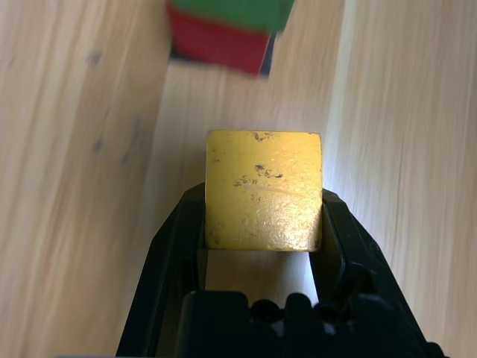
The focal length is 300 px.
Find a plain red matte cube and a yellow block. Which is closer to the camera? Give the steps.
Plain red matte cube: pixel (220, 44), depth ≈ 12.4 cm
Yellow block: pixel (264, 180), depth ≈ 9.6 cm
Comparison: 9.6 < 12.4
Closer: yellow block
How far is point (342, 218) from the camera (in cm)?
9.2
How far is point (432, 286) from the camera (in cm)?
13.6
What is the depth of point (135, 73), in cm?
14.3
